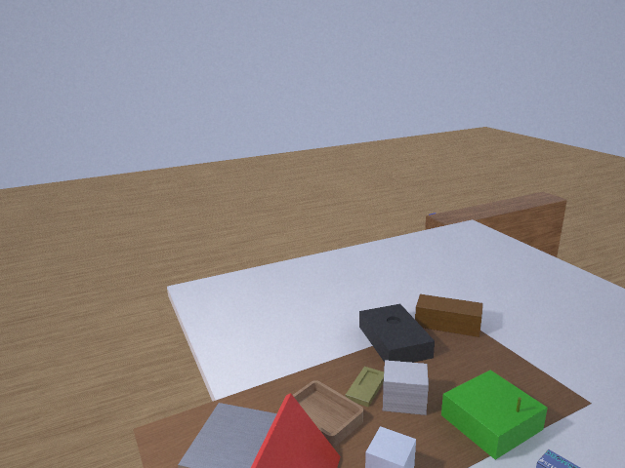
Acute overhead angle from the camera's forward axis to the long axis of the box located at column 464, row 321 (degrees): 70
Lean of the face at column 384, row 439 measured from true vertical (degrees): 90
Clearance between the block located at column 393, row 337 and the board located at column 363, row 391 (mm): 25
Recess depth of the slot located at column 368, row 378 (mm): 4
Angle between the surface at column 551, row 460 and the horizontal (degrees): 0
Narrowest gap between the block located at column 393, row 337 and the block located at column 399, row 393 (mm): 55
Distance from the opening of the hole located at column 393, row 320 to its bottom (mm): 7
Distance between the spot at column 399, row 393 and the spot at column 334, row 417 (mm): 104
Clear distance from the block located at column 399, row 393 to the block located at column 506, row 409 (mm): 22
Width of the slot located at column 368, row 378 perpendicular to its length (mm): 20
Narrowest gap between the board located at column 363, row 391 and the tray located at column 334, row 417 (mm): 14
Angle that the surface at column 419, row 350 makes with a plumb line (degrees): 0
